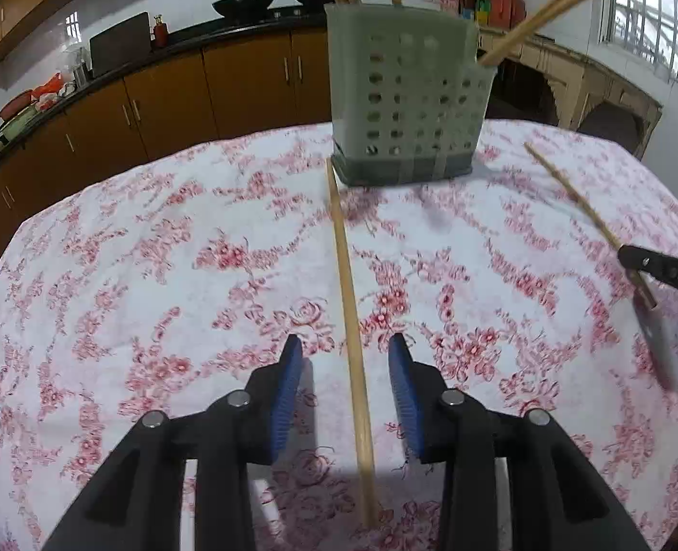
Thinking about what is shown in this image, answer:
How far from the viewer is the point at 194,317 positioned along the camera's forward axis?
15.5 cm

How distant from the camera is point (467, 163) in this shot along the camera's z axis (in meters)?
0.241

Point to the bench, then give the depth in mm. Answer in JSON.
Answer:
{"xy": [155, 270], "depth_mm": 179}

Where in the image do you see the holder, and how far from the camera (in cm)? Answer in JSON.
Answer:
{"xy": [405, 101], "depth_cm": 18.0}

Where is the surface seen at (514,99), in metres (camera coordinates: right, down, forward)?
(0.877, -0.885, 1.094)

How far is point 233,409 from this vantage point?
0.074m

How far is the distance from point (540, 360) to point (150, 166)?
413 mm

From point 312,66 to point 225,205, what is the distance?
1.202 meters

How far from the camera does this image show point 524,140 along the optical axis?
1.057 ft

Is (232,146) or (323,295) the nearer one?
(323,295)

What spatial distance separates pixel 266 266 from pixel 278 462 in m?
0.114

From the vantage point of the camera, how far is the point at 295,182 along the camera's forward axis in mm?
239

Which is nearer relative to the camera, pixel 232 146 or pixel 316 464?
pixel 316 464

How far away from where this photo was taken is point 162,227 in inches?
8.21

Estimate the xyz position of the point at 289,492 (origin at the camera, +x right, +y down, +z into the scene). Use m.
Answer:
(-0.021, 0.091, 0.098)

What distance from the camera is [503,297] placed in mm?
158

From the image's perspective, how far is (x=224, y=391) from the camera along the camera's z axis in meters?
0.128

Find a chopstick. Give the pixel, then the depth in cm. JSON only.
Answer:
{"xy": [349, 341], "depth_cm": 14.4}

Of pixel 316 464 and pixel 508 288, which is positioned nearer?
pixel 316 464

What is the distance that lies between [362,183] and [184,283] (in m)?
0.154
